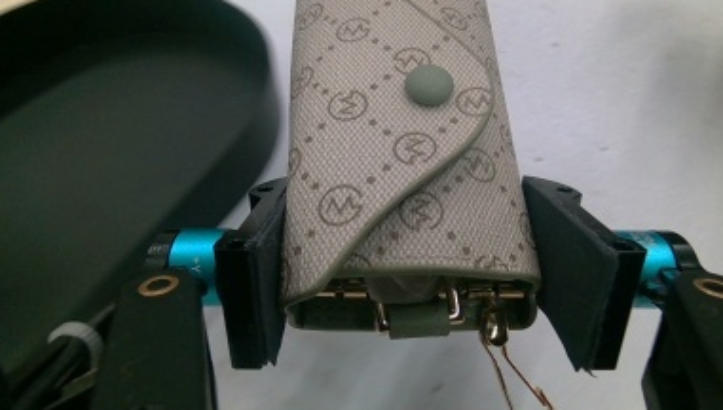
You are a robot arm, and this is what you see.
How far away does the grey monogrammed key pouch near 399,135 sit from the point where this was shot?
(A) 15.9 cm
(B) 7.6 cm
(B)
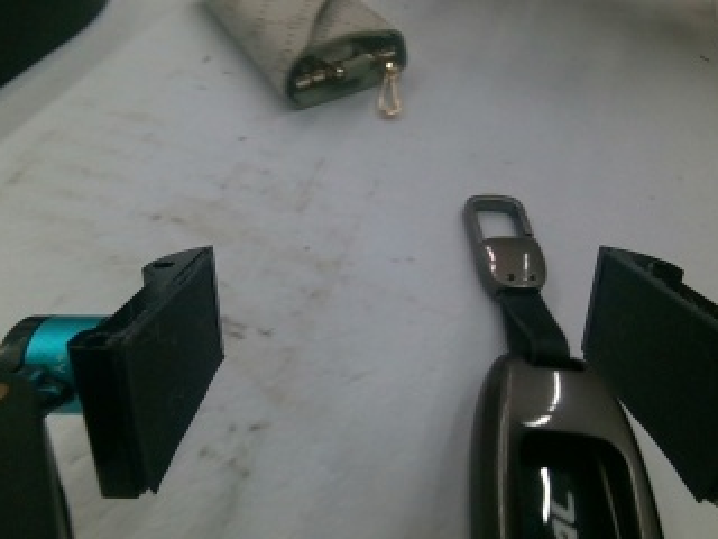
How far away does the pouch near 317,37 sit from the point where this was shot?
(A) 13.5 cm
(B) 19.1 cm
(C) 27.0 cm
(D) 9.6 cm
(B)
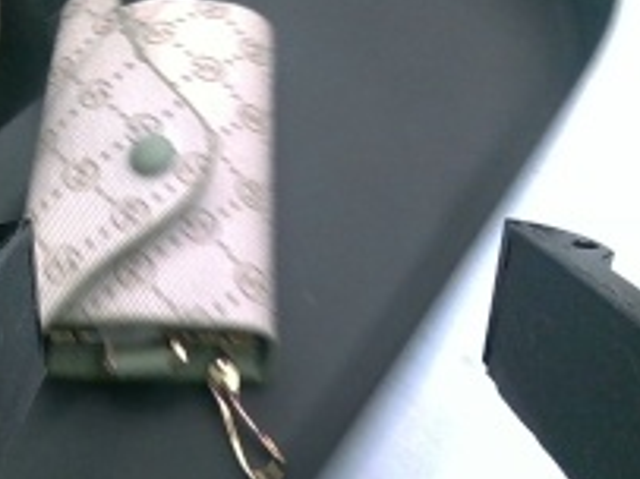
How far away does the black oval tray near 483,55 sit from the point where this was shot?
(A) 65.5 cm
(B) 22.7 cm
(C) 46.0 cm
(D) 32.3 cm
(B)
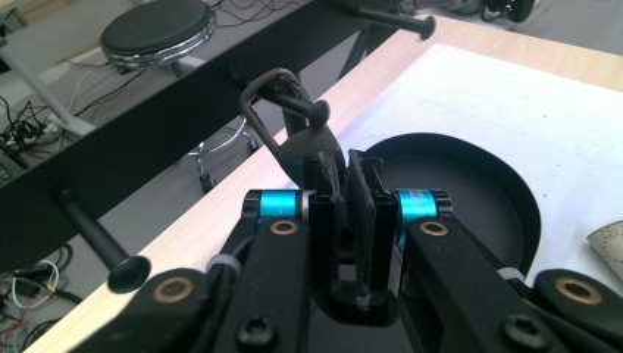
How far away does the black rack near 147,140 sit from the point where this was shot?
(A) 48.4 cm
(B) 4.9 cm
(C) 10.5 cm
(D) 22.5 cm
(C)
